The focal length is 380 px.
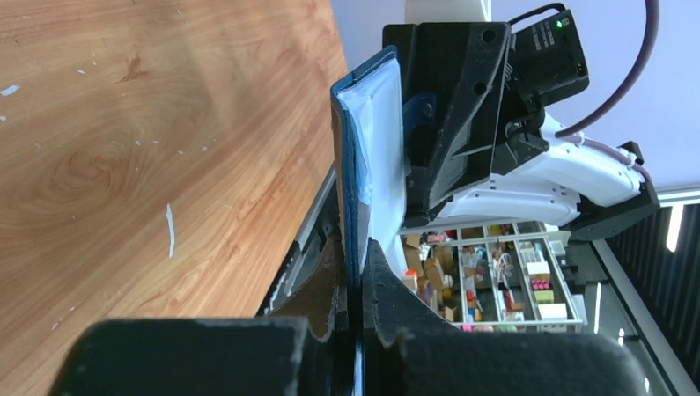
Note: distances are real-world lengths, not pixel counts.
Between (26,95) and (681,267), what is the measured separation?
4.668 metres

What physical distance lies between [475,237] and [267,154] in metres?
5.168

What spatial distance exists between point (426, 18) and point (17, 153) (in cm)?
23.5

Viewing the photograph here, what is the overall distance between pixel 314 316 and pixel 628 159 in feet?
1.693

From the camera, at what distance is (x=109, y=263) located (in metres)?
0.199

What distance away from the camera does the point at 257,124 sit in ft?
1.199

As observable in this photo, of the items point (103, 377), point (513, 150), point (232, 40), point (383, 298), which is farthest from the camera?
point (513, 150)

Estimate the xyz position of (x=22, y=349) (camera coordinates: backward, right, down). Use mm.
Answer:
(-158, -135, 62)

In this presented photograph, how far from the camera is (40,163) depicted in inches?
6.85

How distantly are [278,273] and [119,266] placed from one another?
0.576 feet

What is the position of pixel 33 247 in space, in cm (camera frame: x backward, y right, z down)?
(-16.7, -13.7, 2.2)

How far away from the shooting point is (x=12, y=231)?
0.525 feet

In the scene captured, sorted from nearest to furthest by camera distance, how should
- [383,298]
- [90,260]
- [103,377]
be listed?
[103,377] < [383,298] < [90,260]

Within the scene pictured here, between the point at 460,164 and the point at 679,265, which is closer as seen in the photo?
the point at 460,164

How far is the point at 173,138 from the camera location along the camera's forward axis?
0.840ft

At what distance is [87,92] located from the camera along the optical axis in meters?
0.201

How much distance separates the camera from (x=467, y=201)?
19.70 inches

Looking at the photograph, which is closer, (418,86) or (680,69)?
(418,86)

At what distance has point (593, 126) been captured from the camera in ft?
2.360

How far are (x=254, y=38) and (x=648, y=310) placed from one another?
508.8 cm

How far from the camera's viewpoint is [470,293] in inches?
185.28

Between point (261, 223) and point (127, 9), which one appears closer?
point (127, 9)

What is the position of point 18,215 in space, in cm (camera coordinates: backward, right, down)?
(-16.3, -14.0, 0.7)
